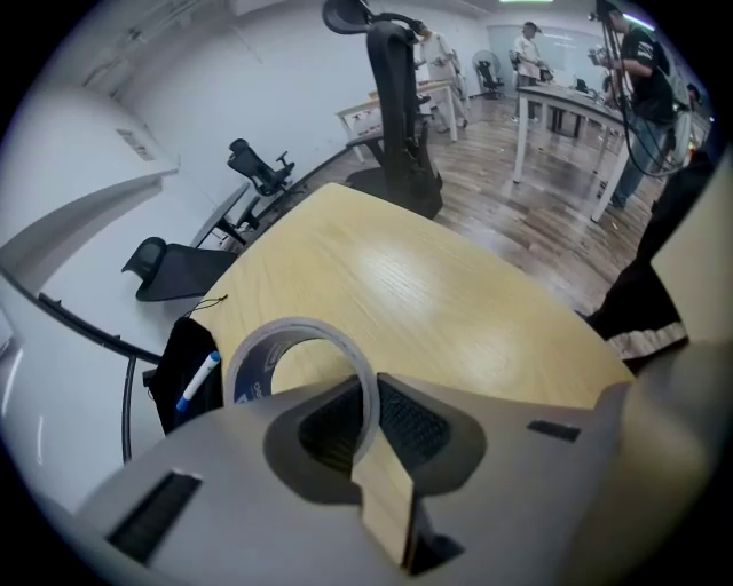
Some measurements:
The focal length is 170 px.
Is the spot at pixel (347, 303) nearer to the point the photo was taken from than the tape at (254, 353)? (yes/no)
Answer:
No
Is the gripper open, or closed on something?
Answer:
Closed on something
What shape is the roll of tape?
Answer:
The roll of tape is a round ring with a hole through the middle.
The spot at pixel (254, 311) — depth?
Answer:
Seen from the camera, the spot at pixel (254, 311) lies at a depth of 21.1 cm.
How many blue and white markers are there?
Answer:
Just one
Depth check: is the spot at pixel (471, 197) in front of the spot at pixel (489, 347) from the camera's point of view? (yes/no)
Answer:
No
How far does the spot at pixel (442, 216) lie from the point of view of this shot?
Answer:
Along the camera's viewing axis, the spot at pixel (442, 216) is 108.9 cm out.
